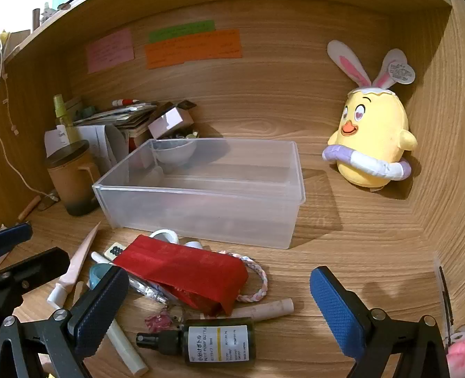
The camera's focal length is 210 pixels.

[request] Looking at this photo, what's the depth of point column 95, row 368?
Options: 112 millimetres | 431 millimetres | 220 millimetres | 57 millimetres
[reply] 112 millimetres
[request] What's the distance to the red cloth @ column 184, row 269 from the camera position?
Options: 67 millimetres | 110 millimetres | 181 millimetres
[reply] 181 millimetres
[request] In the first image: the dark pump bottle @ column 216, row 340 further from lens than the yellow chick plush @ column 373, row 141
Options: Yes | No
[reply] No
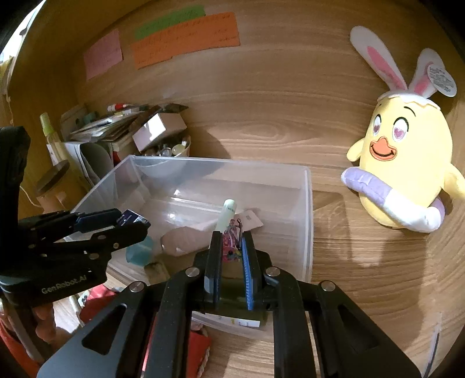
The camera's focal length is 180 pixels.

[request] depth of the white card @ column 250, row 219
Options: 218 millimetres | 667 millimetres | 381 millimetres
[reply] 218 millimetres
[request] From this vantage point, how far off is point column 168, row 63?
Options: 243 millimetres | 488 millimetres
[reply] 243 millimetres
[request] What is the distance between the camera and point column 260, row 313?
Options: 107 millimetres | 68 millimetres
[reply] 107 millimetres
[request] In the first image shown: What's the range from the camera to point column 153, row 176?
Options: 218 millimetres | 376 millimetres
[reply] 376 millimetres
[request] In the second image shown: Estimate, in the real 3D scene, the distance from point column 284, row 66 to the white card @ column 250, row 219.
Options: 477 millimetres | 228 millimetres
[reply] 228 millimetres
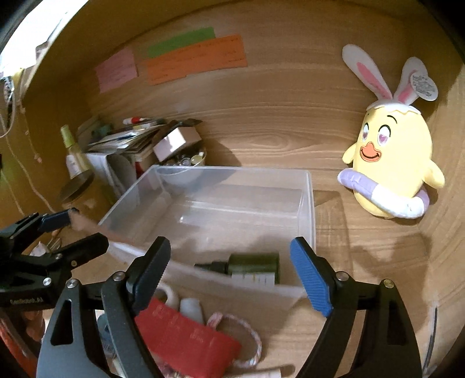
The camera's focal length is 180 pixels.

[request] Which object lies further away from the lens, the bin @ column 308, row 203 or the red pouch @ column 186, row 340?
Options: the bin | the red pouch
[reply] the bin
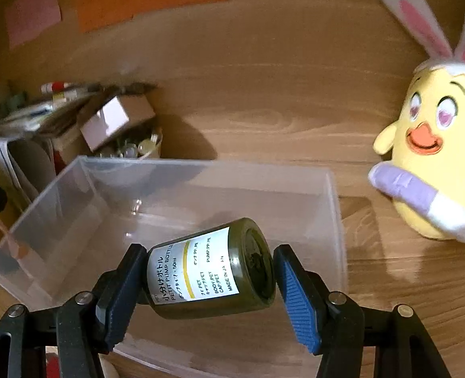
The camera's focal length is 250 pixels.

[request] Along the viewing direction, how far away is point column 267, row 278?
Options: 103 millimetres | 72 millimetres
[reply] 103 millimetres
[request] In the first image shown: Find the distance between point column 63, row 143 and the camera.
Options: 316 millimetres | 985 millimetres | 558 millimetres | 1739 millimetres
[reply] 316 millimetres
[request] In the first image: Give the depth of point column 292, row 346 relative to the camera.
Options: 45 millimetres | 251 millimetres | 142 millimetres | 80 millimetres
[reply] 142 millimetres
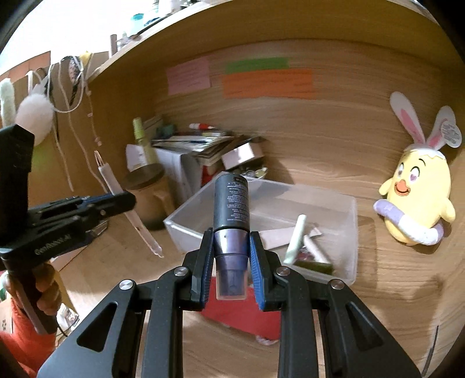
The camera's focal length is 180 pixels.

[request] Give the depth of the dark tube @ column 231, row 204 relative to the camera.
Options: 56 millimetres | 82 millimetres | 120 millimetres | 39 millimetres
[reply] 120 millimetres
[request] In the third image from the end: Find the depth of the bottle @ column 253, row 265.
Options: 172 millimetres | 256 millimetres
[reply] 172 millimetres
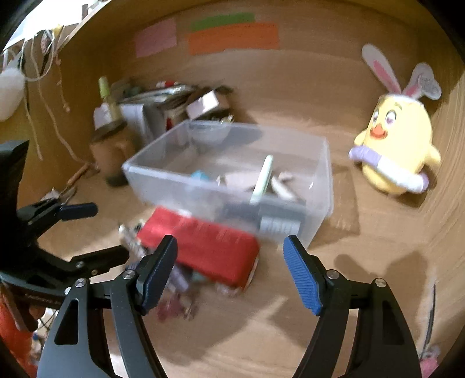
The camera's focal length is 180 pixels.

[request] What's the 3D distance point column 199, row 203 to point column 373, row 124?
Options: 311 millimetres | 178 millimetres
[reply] 311 millimetres
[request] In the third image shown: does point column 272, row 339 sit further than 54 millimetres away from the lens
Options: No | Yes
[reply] Yes
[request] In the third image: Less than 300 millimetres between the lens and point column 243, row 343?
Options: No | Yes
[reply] Yes
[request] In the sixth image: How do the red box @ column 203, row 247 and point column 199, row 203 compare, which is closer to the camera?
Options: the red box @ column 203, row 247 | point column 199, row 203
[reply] the red box @ column 203, row 247
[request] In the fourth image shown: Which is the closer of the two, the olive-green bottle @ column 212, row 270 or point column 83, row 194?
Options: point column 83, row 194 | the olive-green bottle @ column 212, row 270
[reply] the olive-green bottle @ column 212, row 270
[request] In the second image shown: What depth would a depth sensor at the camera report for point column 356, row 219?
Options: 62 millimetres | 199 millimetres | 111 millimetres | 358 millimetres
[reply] 199 millimetres
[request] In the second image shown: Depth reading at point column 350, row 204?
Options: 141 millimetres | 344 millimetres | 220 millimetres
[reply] 220 millimetres
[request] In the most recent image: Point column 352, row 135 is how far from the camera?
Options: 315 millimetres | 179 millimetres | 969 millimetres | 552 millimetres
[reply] 315 millimetres
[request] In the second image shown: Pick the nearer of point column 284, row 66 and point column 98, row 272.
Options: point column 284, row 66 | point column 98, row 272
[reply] point column 98, row 272
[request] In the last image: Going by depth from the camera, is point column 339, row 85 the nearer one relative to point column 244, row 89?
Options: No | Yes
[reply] Yes
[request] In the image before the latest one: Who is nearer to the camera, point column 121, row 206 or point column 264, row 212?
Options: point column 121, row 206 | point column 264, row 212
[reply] point column 121, row 206
